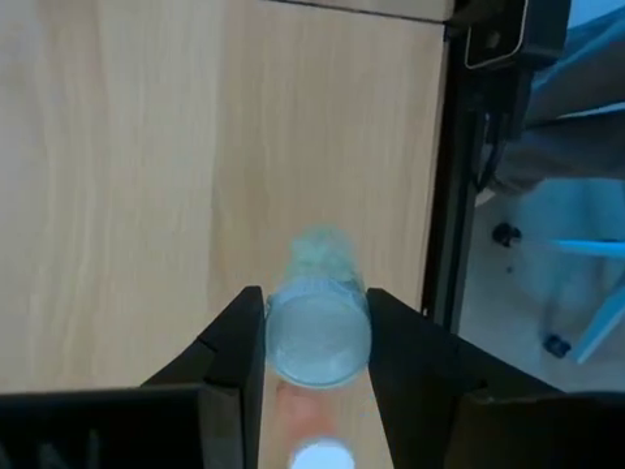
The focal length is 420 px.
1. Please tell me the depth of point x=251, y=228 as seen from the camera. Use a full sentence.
Measured from the camera, point x=251, y=228 is 21.4 centimetres away.
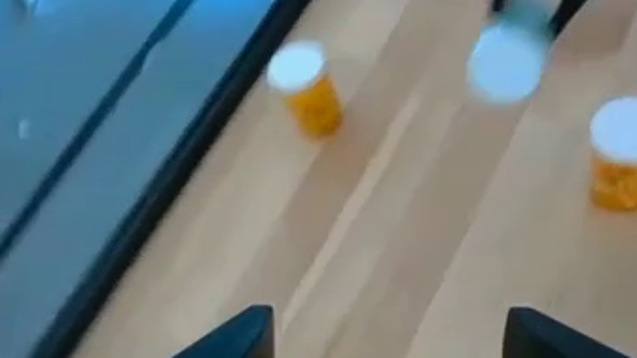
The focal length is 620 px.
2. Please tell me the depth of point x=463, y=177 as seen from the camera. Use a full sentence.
Measured from the camera, point x=463, y=177 is 45.4 centimetres away.
